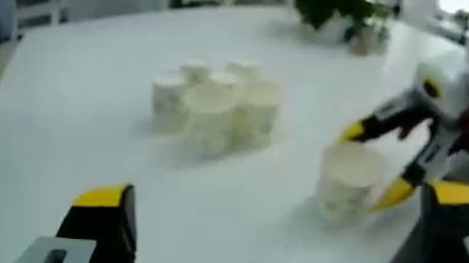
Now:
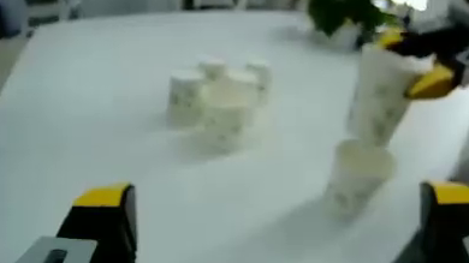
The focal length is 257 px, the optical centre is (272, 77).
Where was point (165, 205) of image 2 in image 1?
[152, 217]
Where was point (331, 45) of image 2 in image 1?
[319, 38]
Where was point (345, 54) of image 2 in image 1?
[334, 47]
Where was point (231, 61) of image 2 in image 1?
[216, 62]
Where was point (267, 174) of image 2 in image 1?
[255, 179]
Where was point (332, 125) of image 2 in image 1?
[321, 124]
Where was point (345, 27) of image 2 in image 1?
[333, 19]
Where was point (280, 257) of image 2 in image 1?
out of view
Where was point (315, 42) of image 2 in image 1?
[303, 36]
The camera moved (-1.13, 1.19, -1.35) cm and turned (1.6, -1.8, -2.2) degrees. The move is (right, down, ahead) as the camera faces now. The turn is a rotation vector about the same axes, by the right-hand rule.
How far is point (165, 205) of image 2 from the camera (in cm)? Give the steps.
Match in image 1: (152, 217)
Lens distortion: too large to triangulate
Depth ≈ 24.7 cm
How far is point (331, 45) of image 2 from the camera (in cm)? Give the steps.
Match in image 1: (319, 38)
Lens distortion: small
Corrected for the turn = (319, 38) rotated by (-1.6, 1.8, 2.2) degrees = (329, 47)
Parallax in x = 329 - 331 = -2 px, too small to triangulate
Depth ≈ 95.7 cm
